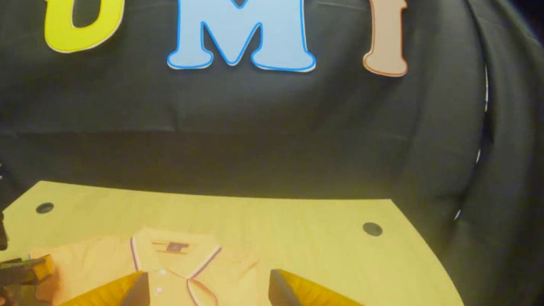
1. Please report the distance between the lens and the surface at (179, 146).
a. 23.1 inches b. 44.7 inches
a
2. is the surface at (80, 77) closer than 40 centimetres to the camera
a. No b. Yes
a
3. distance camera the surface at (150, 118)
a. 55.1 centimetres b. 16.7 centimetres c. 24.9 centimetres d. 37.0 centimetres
a
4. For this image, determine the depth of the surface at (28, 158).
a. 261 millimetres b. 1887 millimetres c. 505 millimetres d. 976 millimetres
c
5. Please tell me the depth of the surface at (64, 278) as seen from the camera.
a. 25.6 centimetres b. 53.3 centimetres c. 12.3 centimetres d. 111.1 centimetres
a
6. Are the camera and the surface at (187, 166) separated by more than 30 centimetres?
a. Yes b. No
a
